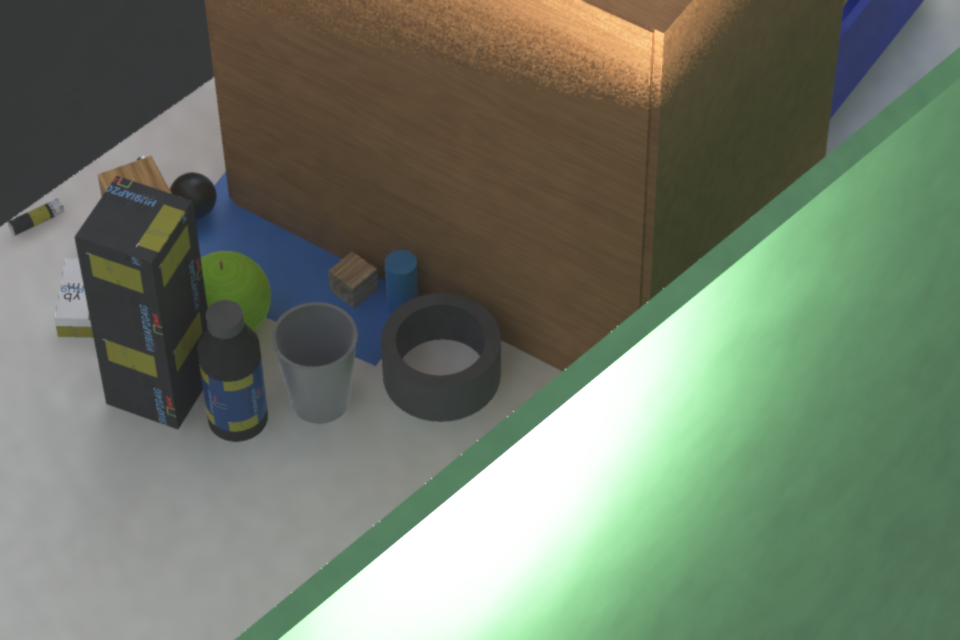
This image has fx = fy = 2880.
i need the depth for the bottle at pixel [232, 374]
A) 1.6 metres
B) 3.4 metres
C) 2.4 metres
C

Give the depth of the block at pixel [353, 279] relative to the camera.
A) 2.5 metres
B) 4.6 metres
C) 1.4 metres
D) 0.7 metres
A

Find the distance between the box at pixel [145, 299] and the camera.
A) 2.3 metres
B) 4.7 metres
C) 9.5 metres
A

